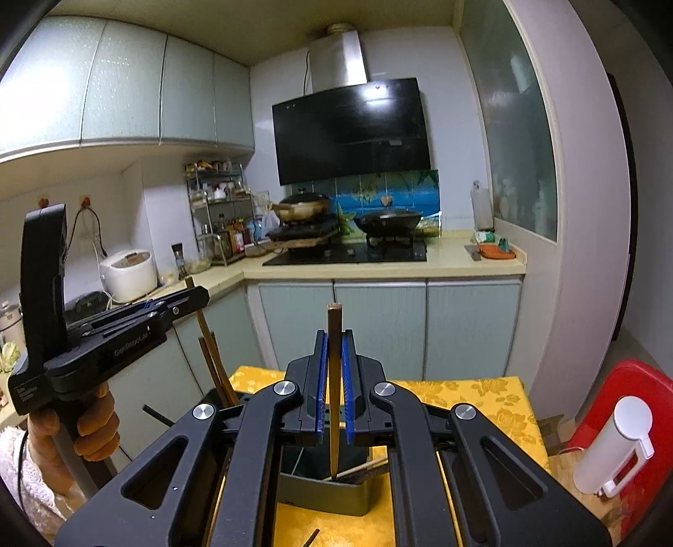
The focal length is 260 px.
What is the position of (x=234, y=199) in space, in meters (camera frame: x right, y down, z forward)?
(-0.600, -0.461, 1.430)

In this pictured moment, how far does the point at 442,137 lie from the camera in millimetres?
1184

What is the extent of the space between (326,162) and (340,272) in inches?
26.69

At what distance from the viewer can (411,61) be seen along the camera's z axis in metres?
1.07

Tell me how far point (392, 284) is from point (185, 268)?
99.6 cm

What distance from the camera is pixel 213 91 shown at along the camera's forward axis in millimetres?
1095

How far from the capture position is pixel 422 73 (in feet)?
3.55

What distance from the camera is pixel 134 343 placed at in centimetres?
10.4

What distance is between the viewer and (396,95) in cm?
107.1

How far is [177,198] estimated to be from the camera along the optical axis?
1.18 m

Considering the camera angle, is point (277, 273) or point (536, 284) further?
point (277, 273)

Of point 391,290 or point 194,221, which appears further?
point 194,221

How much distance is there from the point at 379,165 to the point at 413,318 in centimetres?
78.6

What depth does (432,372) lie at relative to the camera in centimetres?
102.1

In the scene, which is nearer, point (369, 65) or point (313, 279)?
point (313, 279)

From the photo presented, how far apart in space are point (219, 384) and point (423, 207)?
136.1 cm

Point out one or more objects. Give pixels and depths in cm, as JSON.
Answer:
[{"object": "grey utensil holder", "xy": [337, 492], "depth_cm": 20.9}]

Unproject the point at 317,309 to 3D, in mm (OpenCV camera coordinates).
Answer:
(-72, 140, 1095)
